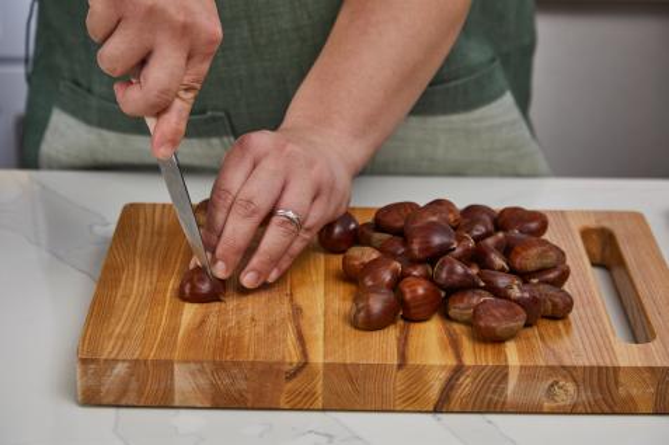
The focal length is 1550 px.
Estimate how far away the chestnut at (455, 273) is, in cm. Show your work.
Edge pixels: (437, 261), (482, 285)
Actual size ≈ 3.1 cm
Apparent size = √((482 - 437)² + (285 - 261)²) = 51 px
Depth = focal length · actual size / apparent size = 1550 · 3.1 / 51 = 94.2 cm
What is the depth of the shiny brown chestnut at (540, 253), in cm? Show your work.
Edge pixels: (508, 262), (563, 250)
Actual size ≈ 3.4 cm
Apparent size = √((563 - 508)² + (262 - 250)²) = 56 px
Depth = focal length · actual size / apparent size = 1550 · 3.4 / 56 = 94.1 cm
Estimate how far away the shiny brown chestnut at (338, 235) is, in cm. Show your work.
Edge pixels: (321, 246), (358, 222)
Actual size ≈ 2.8 cm
Apparent size = √((358 - 321)² + (246 - 222)²) = 44 px
Depth = focal length · actual size / apparent size = 1550 · 2.8 / 44 = 98.6 cm
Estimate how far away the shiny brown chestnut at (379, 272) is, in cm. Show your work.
Edge pixels: (359, 272), (401, 272)
Actual size ≈ 2.5 cm
Apparent size = 401 - 359 = 42 px
Depth = focal length · actual size / apparent size = 1550 · 2.5 / 42 = 92.3 cm
